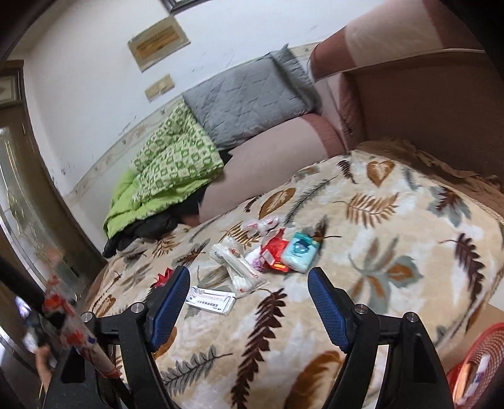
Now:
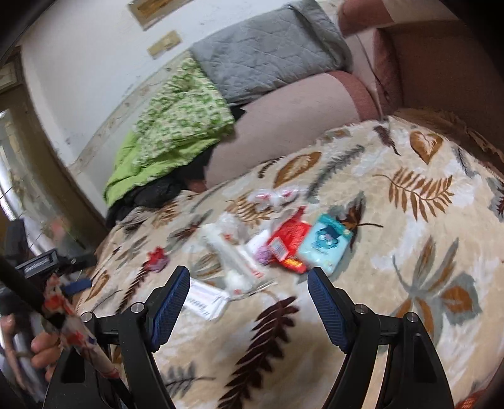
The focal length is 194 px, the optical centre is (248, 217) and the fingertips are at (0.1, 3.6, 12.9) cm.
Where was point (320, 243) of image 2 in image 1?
[296, 250]
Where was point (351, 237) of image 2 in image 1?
[318, 246]
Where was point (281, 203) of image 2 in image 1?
[266, 229]
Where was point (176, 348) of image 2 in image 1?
[195, 340]
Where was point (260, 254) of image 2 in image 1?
[255, 264]
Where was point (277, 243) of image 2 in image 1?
[267, 253]
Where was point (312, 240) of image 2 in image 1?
[290, 249]
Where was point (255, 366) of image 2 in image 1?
[262, 337]
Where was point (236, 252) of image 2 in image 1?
[239, 261]
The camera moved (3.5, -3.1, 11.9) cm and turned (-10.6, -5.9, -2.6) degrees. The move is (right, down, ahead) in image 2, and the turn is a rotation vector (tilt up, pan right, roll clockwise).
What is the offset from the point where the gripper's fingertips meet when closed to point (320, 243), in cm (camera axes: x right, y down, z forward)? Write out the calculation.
Match in image 1: (296, 250)
Lens distortion: small
Corrected for the turn = (296, 250) rotated by (10.6, 5.9, 2.6) degrees = (316, 217)
Parallax in y = 217 − 243 = -26 px
Pixels from centre = 217 − 217 = 0 px
Depth = (focal length × move down − pixels from centre × move ahead) / parallax = (194 × (-3.1) − 0 × 11.9) / (-26) = (-601.4 − 0) / (-26) = -601.4 / (-26) = 23.1 cm
Right of the camera ≈ 9.1 cm
Down from the camera ≈ 3.3 cm
From the fingertips = (right, down, depth) − fingertips = (9.1, 3.3, 23.1) − (0.1, 3.6, 12.9) = (9.0, -0.3, 10.2) cm
Between the fingers? no
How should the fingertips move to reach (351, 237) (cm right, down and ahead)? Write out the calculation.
Match in image 1: (318, 246)
Lens distortion: noticeable, but triangulation still works here
Corrected for the turn = (318, 246) rotated by (10.6, 5.9, 2.6) degrees = (340, 214)
Parallax in y = 214 − 237 = -23 px
Pixels from centre = 214 − 217 = -3 px
Depth = (focal length × move down − pixels from centre × move ahead) / parallax = (194 × (-3.1) − (-3) × 11.9) / (-23) = (-601.4 − (-35.7)) / (-23) = -565.7 / (-23) = 24.6 cm
Right of the camera ≈ 14.5 cm
Down from the camera ≈ 2.8 cm
From the fingertips = (right, down, depth) − fingertips = (14.5, 2.8, 24.6) − (0.1, 3.6, 12.9) = (14.4, -0.8, 11.7) cm
Between the fingers? no
